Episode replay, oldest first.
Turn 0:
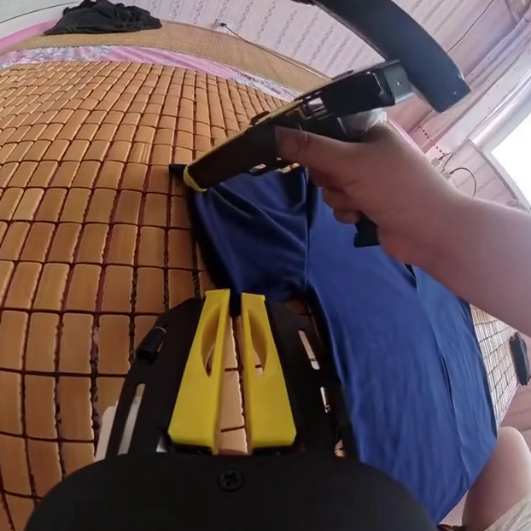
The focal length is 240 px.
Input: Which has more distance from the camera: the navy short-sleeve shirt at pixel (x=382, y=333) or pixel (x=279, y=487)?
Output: the navy short-sleeve shirt at pixel (x=382, y=333)
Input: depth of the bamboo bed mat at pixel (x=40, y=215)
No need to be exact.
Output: about 6 inches
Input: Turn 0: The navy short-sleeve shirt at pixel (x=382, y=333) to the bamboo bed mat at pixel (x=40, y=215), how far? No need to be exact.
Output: about 15 inches
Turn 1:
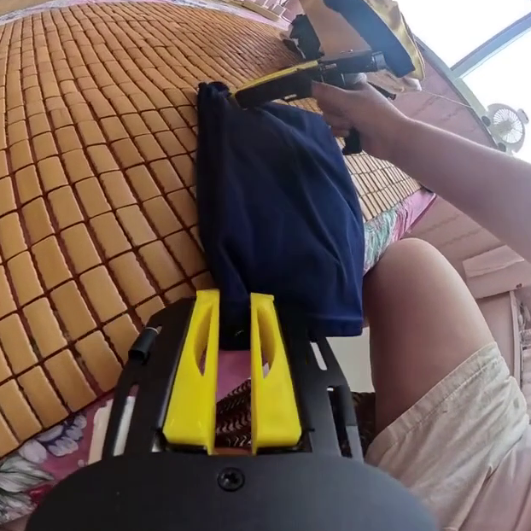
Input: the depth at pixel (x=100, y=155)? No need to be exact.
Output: about 8 inches
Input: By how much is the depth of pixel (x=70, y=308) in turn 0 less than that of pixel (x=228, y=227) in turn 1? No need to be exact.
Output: 3 inches
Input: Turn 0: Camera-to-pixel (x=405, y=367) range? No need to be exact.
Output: about 10 inches
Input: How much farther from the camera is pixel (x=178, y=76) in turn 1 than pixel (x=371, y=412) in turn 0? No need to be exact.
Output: 4 inches
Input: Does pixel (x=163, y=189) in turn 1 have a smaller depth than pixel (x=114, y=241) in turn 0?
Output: no
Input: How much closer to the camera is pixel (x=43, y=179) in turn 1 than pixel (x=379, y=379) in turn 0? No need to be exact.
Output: 3 inches
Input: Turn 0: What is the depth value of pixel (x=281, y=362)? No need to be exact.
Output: about 3 inches
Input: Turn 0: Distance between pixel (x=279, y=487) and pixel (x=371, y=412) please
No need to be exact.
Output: about 9 inches
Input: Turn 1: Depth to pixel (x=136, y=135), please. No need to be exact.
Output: about 9 inches
